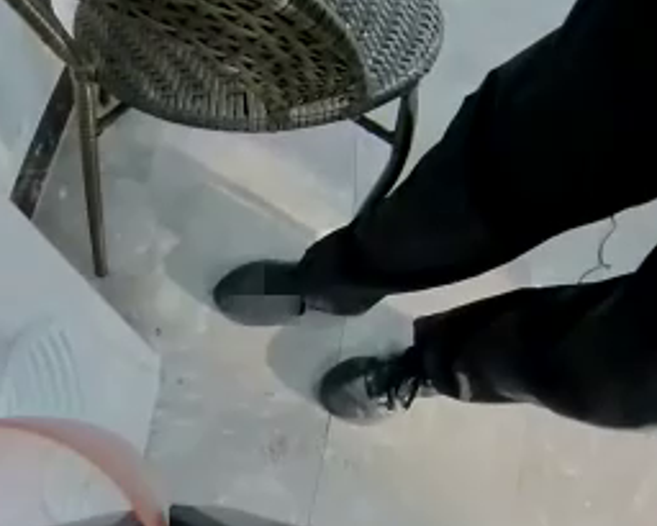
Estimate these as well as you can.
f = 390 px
Is the spot at pixel x=91, y=37 at less than 20 centimeters from the camera? True or false?
Answer:
false
Is the spot at pixel x=275, y=424 at less than 28 centimeters from the camera? True or false?
Answer:
false
Is the spot at pixel x=227, y=470 at less than 26 centimeters from the camera? True or false?
Answer:
false
Is the spot at pixel x=319, y=370 at less than 40 centimeters from the camera? True or false?
Answer:
false
Is the spot at pixel x=44, y=83 at less than 30 centimeters from the camera? True or false?
Answer:
false
Is the spot at pixel x=34, y=83 at less than 34 centimeters from the camera? True or false?
Answer:
false
From where this photo was taken, how far away is the spot at pixel x=186, y=188? Give it in cm.
Answer:
70.6 centimeters
Could you work out the distance between the spot at pixel x=275, y=424 and the spot at pixel x=91, y=37? Give it in cm.
Answer:
62.0 centimeters
